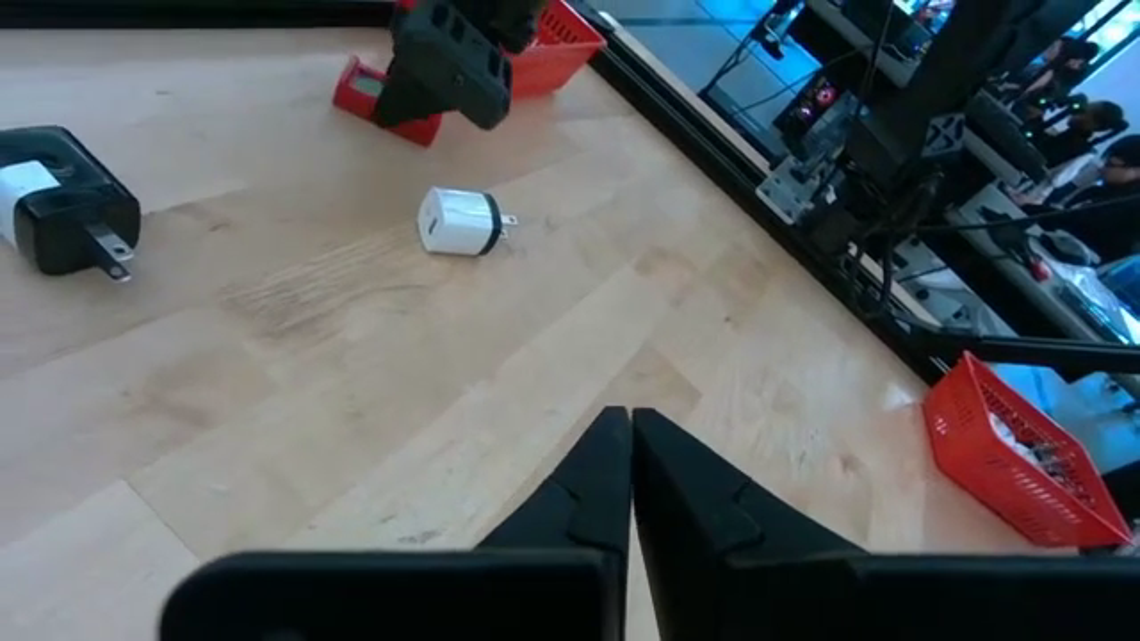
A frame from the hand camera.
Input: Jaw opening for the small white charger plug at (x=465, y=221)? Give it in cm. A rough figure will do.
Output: 5 centimetres
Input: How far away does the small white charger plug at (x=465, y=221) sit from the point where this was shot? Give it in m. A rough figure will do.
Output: 0.30 metres
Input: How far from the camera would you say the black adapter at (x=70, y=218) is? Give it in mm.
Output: 186 millimetres
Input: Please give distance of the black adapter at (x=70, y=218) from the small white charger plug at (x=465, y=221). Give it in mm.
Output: 156 millimetres
